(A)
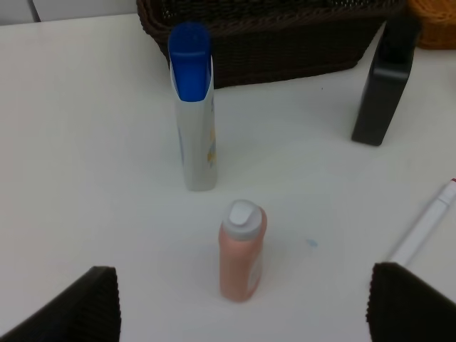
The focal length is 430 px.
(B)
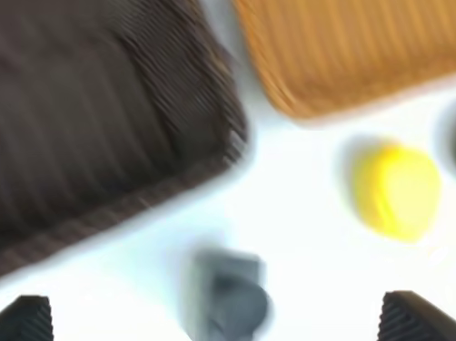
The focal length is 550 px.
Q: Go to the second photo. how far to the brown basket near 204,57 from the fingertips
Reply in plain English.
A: The distance separating the brown basket near 204,57 from the fingertips is 26.3 cm.
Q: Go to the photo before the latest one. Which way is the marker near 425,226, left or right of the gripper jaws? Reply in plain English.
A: The lateral correction needed for the marker near 425,226 is to the right.
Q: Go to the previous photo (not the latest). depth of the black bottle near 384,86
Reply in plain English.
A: From the lens, the black bottle near 384,86 is about 41.6 cm away.
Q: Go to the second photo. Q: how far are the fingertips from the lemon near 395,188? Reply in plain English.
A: The separation between the fingertips and the lemon near 395,188 measures 32.6 cm.
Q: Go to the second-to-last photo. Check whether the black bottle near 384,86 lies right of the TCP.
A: yes
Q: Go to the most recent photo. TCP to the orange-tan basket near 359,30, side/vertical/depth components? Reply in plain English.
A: The TCP reaches the orange-tan basket near 359,30 after a tool-frame translation of 13.3 cm to the right, 0.7 cm up and 37.8 cm forward.
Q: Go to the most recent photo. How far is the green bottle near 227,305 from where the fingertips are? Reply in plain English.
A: The distance separating the green bottle near 227,305 from the fingertips is 20.0 cm.
